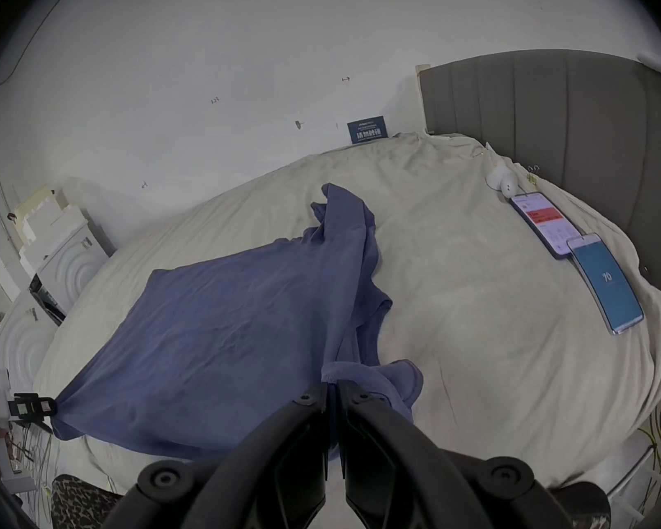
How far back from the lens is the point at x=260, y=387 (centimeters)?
The depth is 21.1 cm.
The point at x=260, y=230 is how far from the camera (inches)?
About 19.7 in.
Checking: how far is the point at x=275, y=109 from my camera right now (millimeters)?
The camera is 921 mm from the point at x=275, y=109.
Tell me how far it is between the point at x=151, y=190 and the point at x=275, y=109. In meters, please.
It's about 0.863 m.
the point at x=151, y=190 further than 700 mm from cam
yes
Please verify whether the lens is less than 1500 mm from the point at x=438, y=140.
yes
